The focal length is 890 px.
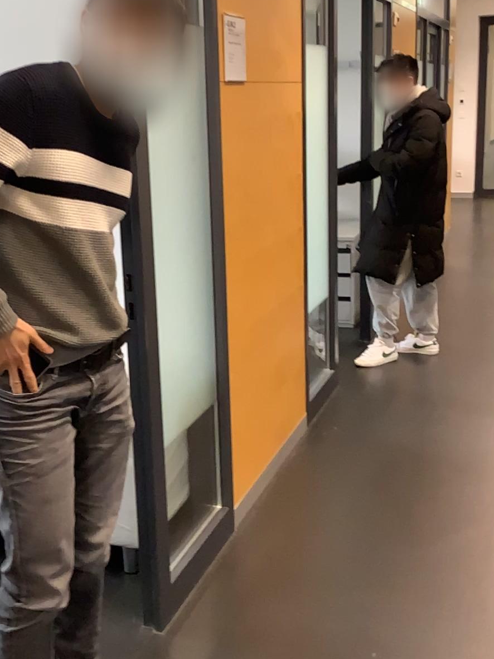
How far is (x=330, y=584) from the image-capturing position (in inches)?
113

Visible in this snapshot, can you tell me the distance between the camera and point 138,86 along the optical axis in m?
1.86

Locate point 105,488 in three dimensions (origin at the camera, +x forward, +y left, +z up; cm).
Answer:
(203, 32, -36)

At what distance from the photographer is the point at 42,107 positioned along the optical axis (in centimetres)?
169

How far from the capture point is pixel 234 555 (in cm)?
307

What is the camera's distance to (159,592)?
8.74 feet

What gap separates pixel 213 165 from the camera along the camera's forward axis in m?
2.89

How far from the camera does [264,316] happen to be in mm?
3473

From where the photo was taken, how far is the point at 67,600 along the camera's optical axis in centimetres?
208

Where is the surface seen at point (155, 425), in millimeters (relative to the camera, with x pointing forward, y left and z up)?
(2502, 258, -269)

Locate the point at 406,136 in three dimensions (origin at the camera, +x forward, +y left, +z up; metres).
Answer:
(4.82, -0.86, 1.04)

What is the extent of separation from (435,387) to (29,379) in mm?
3253

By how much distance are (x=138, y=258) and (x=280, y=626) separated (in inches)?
46.2

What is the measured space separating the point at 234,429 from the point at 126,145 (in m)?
1.67

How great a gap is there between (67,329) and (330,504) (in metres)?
1.86

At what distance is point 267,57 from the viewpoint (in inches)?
133
